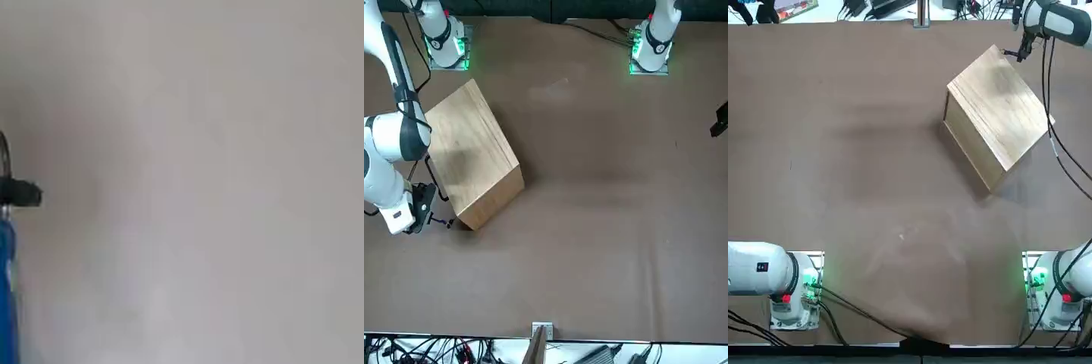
Is point (206, 232) nearer than 180mm to the camera or not? Yes or no? Answer: no
If you stretched a string from point (221, 220) straight to point (269, 260), how long would it be in millimeters? Digits only. Answer: 30
Is point (354, 317) more distant from the camera than 700mm? Yes or no? Answer: no
For this image, determine the depth of point (242, 122). [millimeters] Digits only. Answer: 332
What's the camera's distance to point (269, 260) in millimeters? Digits only. Answer: 333
